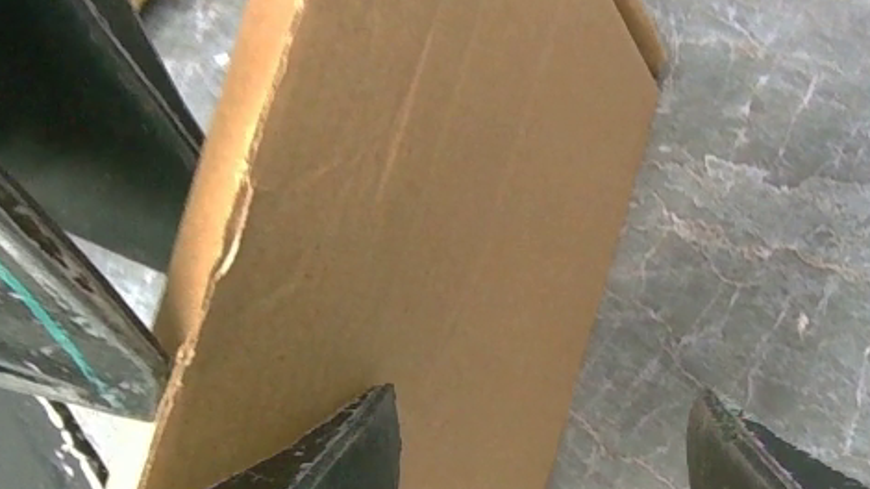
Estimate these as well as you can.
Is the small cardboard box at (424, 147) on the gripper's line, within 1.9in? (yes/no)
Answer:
yes
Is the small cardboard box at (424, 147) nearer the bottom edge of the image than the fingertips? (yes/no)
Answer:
no
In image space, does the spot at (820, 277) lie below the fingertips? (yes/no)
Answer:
no
